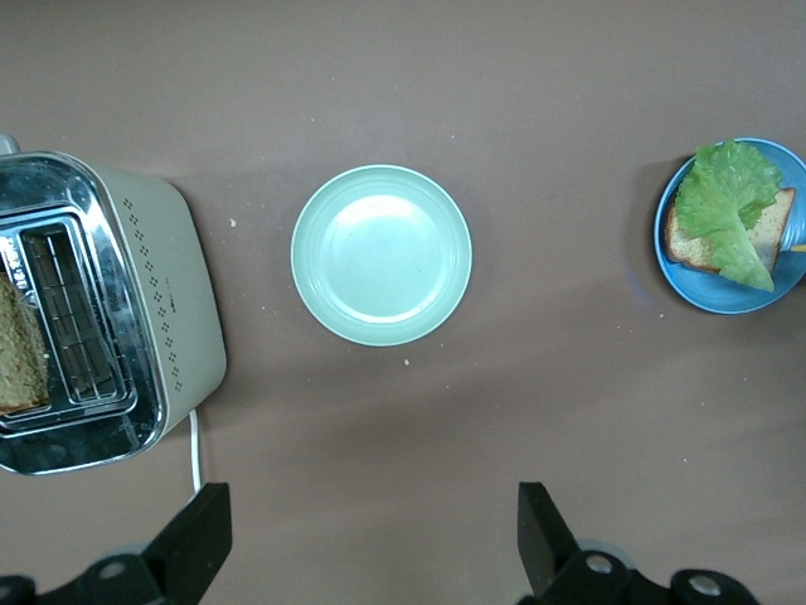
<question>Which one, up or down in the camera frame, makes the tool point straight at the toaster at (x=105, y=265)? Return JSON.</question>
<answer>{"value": "up"}</answer>
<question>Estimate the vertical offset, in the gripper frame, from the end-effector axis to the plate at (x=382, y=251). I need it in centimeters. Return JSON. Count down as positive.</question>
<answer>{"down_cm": -9.1}</answer>
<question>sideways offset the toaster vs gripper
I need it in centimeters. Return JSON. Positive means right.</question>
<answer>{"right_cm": -22.0}</answer>
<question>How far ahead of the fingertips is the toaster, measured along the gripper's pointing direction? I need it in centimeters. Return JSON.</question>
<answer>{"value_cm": 21.2}</answer>
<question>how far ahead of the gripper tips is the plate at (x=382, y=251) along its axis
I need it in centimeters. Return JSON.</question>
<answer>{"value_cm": 39.9}</answer>
